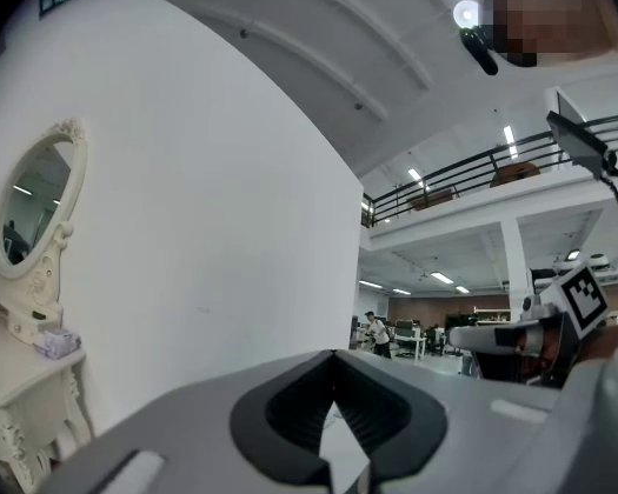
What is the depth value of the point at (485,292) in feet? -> approximately 13.4 ft
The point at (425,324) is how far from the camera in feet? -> approximately 15.6 ft
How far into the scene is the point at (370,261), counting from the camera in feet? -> approximately 14.6 ft
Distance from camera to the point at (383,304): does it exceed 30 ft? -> no
